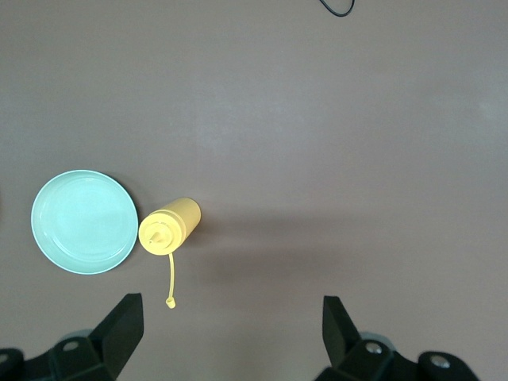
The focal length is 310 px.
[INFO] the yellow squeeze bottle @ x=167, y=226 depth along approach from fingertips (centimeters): 25.8
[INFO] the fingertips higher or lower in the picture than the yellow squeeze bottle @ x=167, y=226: lower
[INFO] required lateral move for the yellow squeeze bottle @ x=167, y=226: left
